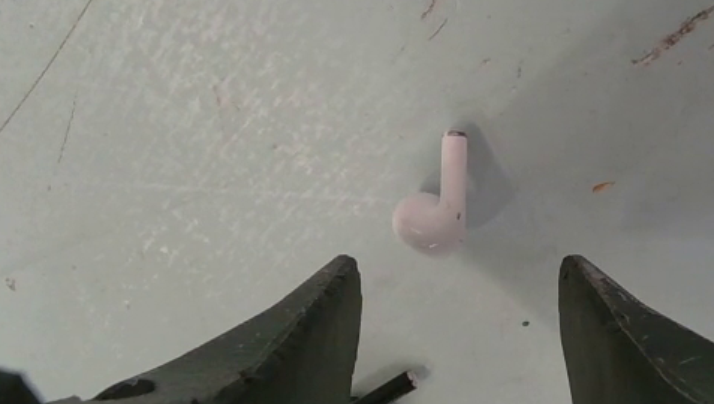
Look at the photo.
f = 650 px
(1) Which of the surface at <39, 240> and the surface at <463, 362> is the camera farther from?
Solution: surface at <39, 240>
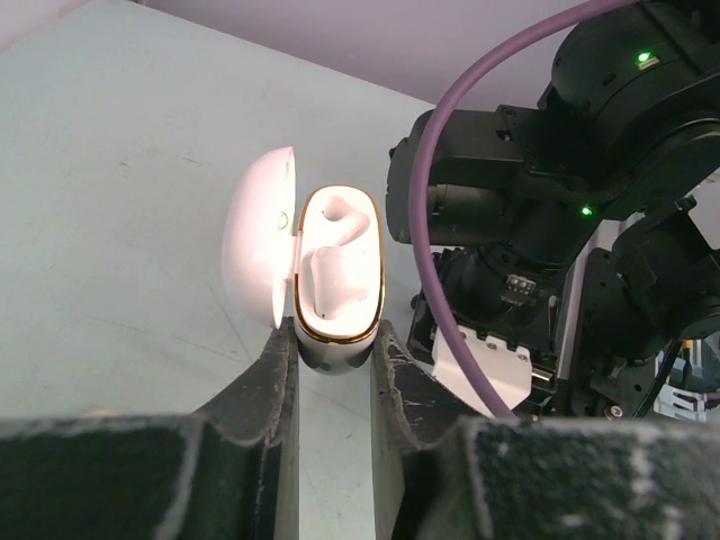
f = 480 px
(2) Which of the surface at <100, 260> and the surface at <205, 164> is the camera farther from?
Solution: surface at <205, 164>
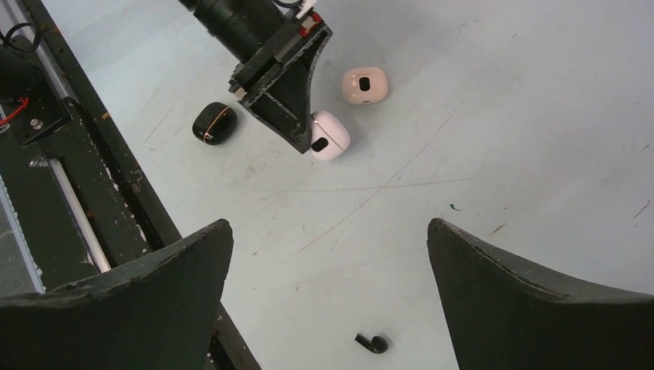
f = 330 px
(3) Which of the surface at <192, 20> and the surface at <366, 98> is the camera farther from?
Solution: surface at <192, 20>
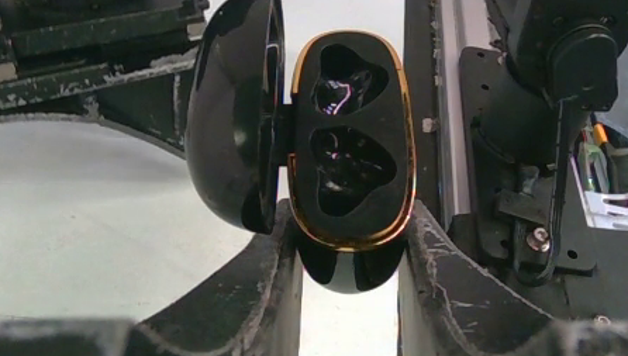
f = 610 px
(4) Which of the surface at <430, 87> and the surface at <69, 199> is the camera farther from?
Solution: surface at <430, 87>
